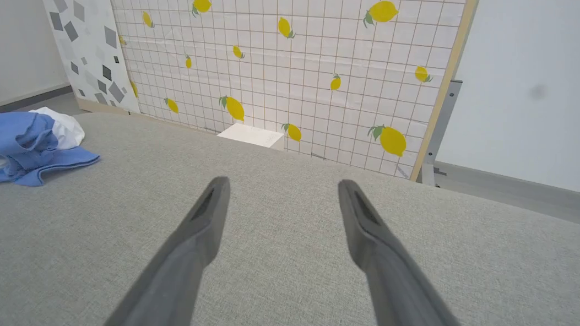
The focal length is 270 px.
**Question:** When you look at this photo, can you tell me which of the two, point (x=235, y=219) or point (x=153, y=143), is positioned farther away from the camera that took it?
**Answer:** point (x=153, y=143)

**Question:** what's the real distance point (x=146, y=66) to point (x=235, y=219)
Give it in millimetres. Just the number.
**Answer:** 1102

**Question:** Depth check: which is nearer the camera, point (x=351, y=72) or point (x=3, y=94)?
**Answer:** point (x=351, y=72)

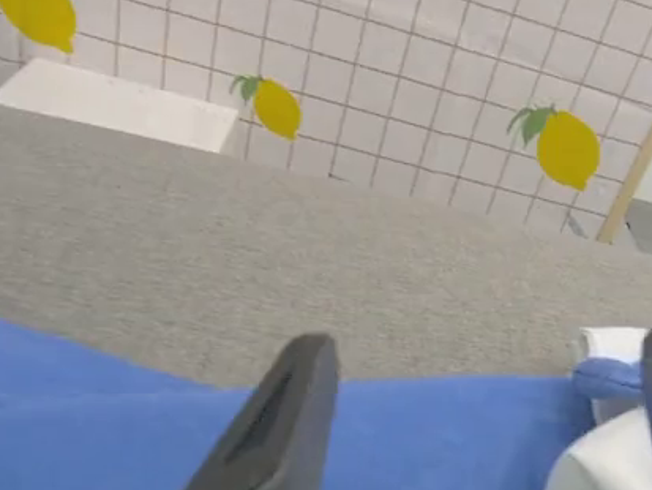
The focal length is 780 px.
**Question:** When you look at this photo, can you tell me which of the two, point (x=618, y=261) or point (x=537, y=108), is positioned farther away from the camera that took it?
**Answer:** point (x=537, y=108)

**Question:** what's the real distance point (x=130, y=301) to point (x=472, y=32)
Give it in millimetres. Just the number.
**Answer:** 632

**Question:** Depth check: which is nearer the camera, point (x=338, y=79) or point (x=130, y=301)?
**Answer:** point (x=130, y=301)

